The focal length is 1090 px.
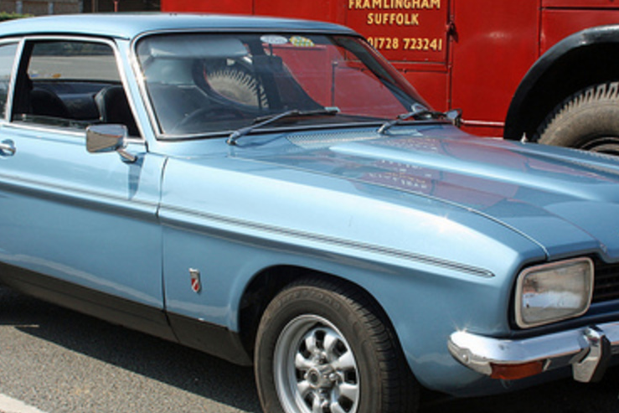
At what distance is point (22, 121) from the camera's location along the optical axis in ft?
16.3

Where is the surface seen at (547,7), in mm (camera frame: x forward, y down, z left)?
(6365, -1176, -1403)

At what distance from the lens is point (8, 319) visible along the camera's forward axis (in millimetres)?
5623

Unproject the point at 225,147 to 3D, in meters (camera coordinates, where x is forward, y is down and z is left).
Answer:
(4.24, -0.23, 0.33)

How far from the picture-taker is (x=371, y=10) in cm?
722

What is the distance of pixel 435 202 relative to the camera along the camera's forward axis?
11.4 ft

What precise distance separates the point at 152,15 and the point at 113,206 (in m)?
1.15

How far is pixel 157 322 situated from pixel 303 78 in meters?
1.31

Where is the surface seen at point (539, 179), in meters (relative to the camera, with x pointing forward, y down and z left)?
(3.93, -0.10, -0.84)

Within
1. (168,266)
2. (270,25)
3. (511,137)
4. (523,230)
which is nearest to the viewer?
(523,230)

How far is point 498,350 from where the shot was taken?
314cm

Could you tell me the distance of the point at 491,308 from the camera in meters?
3.15

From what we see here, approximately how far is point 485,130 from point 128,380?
3067 millimetres

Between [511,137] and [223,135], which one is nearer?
[223,135]

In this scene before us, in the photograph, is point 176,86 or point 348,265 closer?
point 348,265

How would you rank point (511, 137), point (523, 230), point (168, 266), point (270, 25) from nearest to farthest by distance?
point (523, 230)
point (168, 266)
point (270, 25)
point (511, 137)

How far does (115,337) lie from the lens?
17.5 feet

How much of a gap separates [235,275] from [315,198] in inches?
17.2

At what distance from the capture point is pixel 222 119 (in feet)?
14.4

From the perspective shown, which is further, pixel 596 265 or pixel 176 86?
pixel 176 86

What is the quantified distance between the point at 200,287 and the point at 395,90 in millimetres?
1654

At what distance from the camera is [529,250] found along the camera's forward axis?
10.4ft

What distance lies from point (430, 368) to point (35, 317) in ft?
9.73
